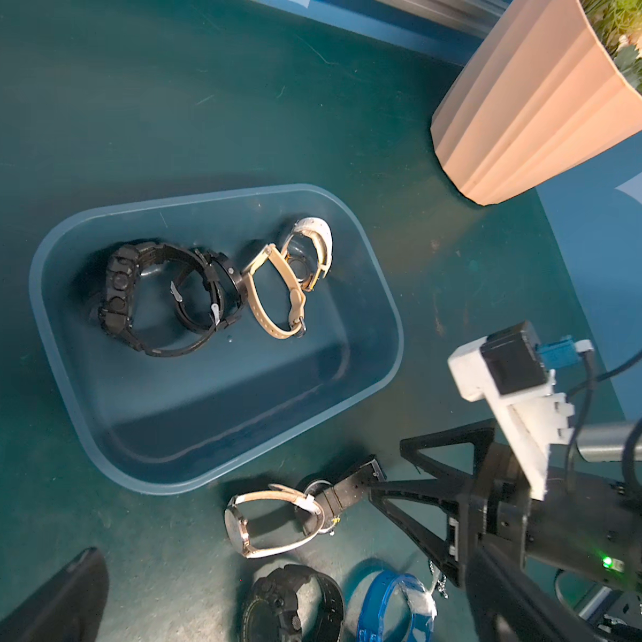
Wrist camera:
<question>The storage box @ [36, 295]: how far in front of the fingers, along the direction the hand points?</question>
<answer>10.7 centimeters</answer>
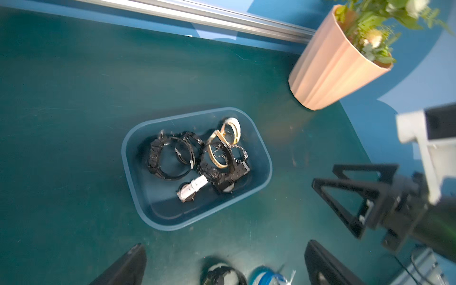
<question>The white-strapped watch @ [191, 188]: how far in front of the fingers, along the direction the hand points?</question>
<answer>13.4 centimeters</answer>
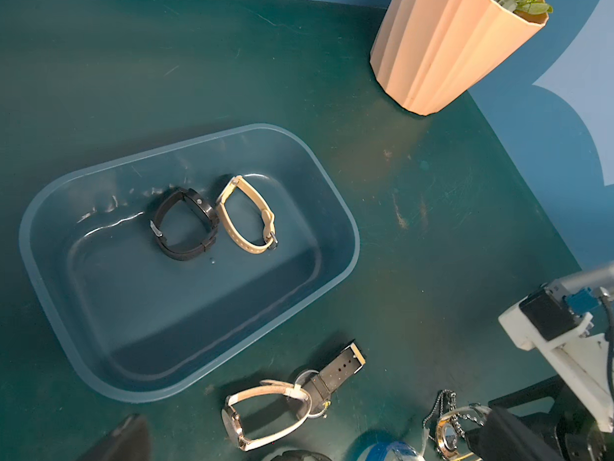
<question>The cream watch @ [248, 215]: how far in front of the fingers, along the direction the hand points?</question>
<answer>24.4 centimeters</answer>
